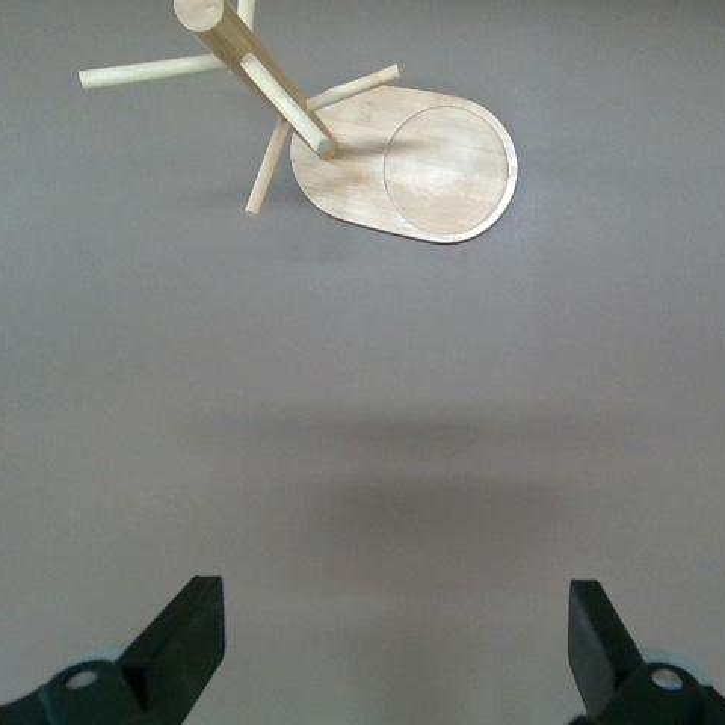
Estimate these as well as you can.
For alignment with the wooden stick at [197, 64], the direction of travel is left.
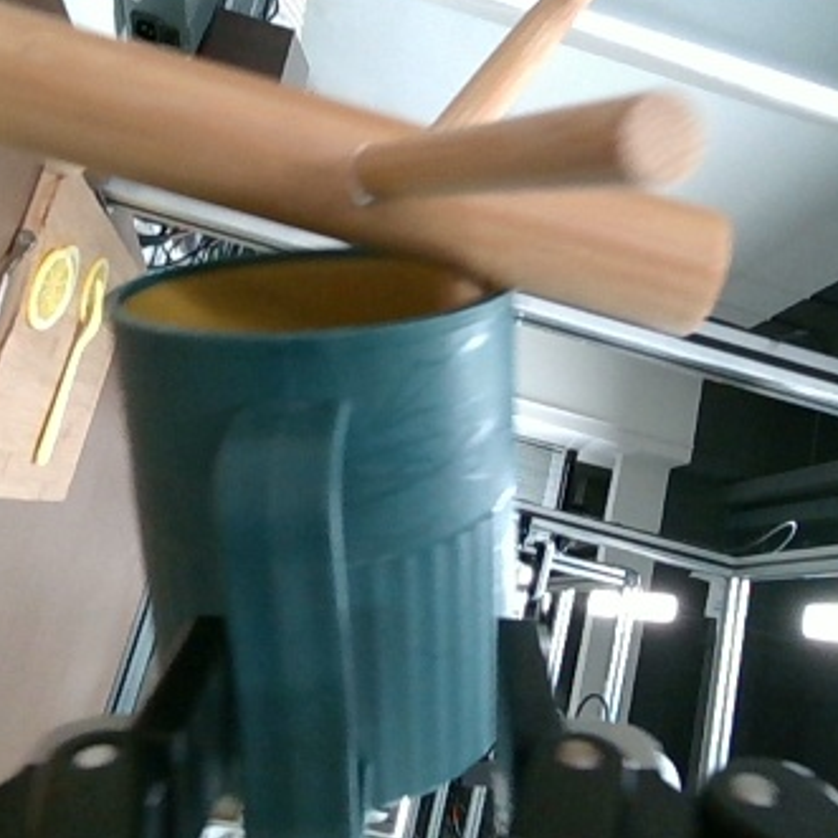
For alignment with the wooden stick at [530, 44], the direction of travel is right.
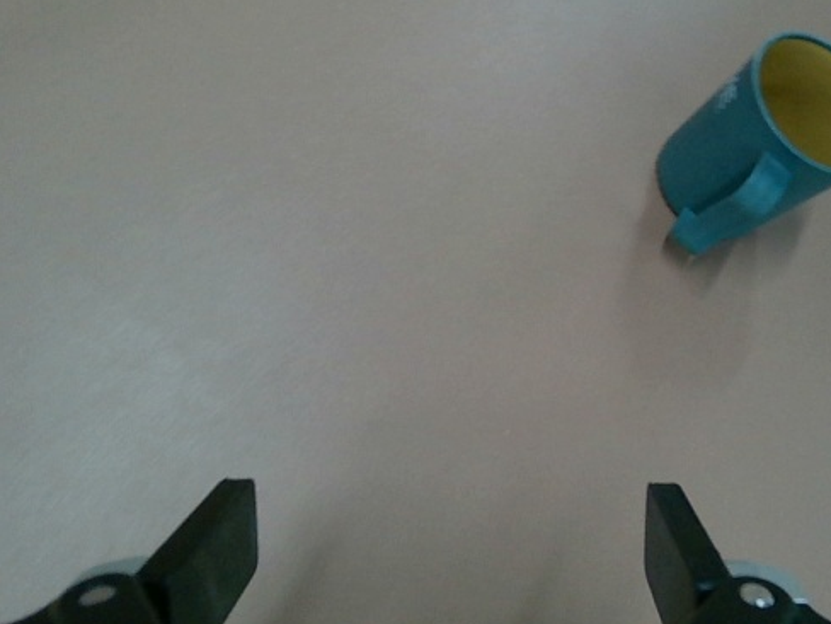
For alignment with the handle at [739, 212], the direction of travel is right.
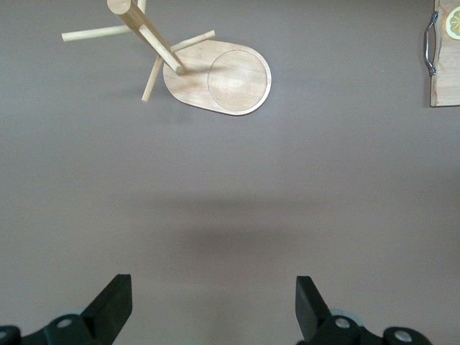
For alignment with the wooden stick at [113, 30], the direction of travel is left.
